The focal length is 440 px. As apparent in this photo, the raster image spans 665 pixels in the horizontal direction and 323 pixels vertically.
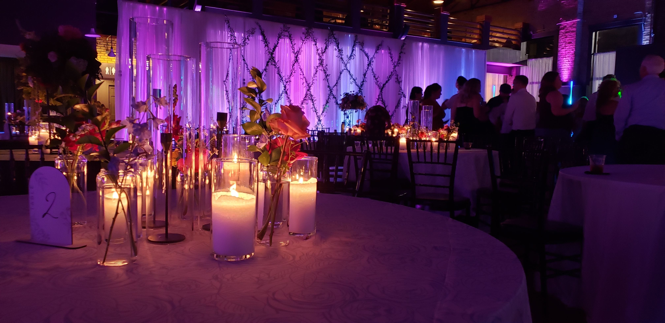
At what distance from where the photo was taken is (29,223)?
3.48 ft

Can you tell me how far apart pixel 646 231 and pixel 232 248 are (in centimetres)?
200

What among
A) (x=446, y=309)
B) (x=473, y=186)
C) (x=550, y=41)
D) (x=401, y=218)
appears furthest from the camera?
(x=550, y=41)

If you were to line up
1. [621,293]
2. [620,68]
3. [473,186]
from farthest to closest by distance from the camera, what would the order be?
[620,68] → [473,186] → [621,293]

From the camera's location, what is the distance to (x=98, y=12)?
928 cm

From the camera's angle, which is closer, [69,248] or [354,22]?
[69,248]

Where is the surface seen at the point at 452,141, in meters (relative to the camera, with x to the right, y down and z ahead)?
(0.94, -0.15, 3.44)

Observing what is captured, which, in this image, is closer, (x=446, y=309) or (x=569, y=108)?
(x=446, y=309)

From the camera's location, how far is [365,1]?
44.3 feet

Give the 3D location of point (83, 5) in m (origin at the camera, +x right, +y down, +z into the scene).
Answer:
(-3.84, -2.41, 6.81)

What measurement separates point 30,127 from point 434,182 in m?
3.63

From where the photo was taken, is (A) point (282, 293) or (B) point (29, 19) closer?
(A) point (282, 293)

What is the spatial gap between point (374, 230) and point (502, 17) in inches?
602

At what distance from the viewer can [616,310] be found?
82.4 inches

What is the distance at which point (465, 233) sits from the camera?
40.6 inches

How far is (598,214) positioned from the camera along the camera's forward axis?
2.23 m

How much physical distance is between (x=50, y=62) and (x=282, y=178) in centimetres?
78

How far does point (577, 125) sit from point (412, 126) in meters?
4.57

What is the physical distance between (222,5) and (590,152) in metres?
7.18

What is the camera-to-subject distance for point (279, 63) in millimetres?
9602

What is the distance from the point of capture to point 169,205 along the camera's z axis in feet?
4.13

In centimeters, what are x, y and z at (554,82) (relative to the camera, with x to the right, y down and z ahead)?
(267, -96, 532)

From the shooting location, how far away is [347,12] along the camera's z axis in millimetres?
10289
